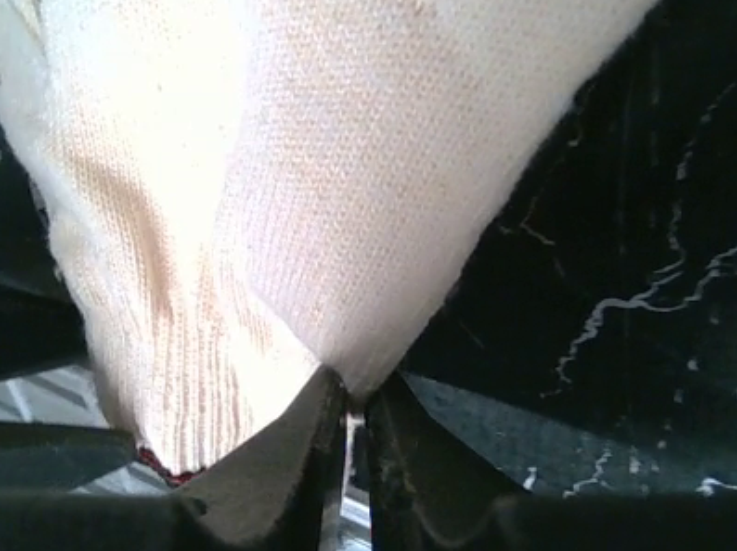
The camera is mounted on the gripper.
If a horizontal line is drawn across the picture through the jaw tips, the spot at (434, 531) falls below it.
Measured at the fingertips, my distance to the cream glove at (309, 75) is 6.3cm.
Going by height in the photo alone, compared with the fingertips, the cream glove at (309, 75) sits higher.
